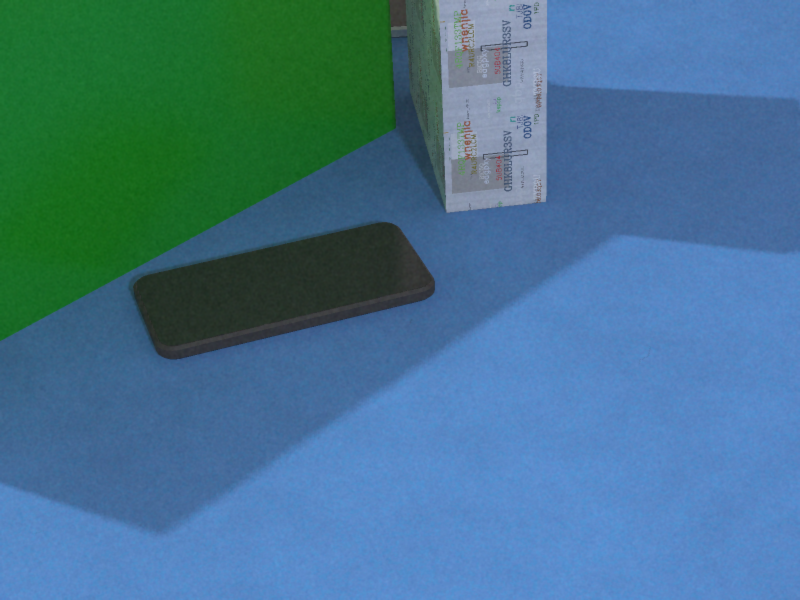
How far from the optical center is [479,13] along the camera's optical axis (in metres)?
0.874

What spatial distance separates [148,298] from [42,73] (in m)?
0.128

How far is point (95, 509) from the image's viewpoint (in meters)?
0.751

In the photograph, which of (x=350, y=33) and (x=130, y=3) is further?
(x=350, y=33)

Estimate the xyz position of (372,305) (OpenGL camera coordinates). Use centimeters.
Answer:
(-1.4, -0.3, -86.1)

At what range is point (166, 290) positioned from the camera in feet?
2.871

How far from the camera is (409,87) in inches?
41.89

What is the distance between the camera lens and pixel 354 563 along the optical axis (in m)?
0.715

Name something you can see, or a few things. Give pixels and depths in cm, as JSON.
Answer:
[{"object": "phone", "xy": [281, 289], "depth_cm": 87.1}]

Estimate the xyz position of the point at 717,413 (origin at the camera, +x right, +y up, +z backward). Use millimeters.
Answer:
(147, -52, -786)

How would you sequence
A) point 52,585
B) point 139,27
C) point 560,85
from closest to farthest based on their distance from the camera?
point 52,585
point 139,27
point 560,85

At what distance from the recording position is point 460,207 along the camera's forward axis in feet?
3.079

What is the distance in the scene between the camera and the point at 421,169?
980 millimetres

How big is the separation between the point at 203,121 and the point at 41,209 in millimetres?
106

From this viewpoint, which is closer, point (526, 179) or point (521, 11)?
point (521, 11)

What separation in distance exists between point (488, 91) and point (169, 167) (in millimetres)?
173

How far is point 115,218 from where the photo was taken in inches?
34.82

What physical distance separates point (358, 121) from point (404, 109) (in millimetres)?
55
